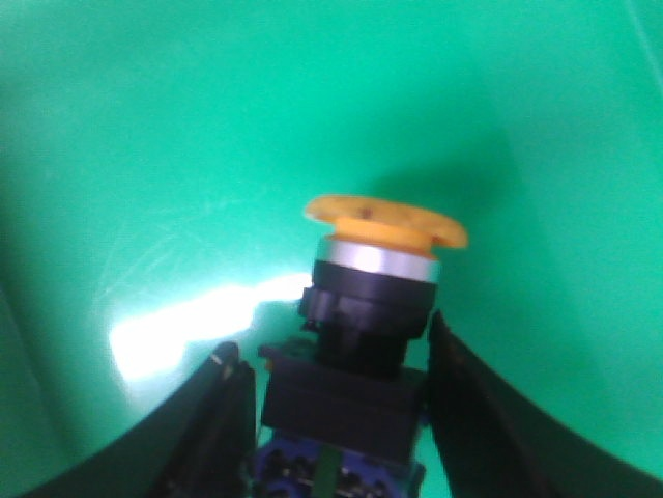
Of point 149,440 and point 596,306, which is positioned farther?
point 596,306

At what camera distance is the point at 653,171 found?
14.9cm

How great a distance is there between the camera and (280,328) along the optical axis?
0.151 m

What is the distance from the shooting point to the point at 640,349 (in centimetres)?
14.9

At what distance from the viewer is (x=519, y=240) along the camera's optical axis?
0.150m

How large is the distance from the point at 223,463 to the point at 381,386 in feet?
0.107

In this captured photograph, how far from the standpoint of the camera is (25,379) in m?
0.147

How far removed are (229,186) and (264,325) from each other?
0.042m

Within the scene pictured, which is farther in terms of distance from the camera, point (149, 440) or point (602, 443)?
point (602, 443)

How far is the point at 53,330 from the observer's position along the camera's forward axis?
15.1cm

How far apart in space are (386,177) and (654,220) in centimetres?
7.8

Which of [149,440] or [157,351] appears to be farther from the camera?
[157,351]

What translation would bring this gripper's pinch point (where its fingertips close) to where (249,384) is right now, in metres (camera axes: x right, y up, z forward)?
(-0.020, 0.000, -0.004)

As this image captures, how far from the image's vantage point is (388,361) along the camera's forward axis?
108mm

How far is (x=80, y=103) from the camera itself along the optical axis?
15.3 cm

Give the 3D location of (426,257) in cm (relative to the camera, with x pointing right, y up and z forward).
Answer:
(2.1, -0.4, 10.8)

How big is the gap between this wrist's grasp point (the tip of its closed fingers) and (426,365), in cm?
4.3

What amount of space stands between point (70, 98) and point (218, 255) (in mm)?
64

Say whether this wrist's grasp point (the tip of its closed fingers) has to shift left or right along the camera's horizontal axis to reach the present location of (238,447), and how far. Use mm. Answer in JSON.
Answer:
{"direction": "left", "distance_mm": 21}

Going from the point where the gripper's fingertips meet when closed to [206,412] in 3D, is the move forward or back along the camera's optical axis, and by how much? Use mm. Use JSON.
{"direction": "back", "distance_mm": 31}

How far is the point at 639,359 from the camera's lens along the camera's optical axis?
0.489 ft

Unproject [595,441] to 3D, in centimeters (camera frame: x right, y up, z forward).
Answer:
(7.7, -5.9, 14.9)

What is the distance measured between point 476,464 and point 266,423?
41 millimetres

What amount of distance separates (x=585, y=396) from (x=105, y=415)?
140mm

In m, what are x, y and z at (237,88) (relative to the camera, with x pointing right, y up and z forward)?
(-0.027, 0.044, 0.151)
